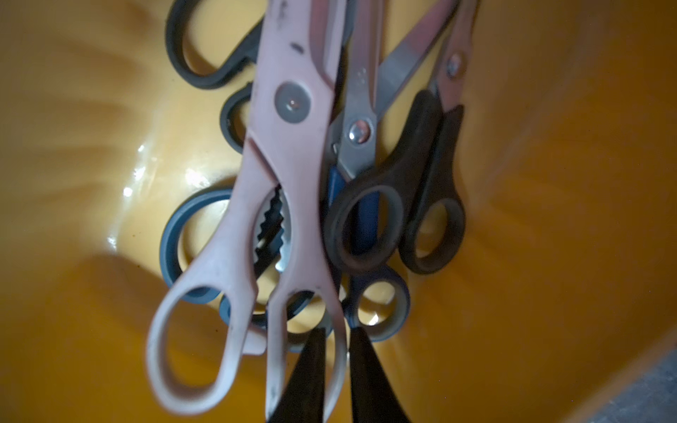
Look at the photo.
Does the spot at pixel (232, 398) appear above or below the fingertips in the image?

below

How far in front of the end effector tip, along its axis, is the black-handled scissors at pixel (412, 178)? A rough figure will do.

2 cm

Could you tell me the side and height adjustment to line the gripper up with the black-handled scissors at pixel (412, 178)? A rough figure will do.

3 cm right, then 6 cm up

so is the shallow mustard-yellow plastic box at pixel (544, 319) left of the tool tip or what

no

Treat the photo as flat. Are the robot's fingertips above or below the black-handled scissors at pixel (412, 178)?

below

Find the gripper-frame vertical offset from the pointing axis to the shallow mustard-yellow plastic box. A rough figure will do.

3 cm up

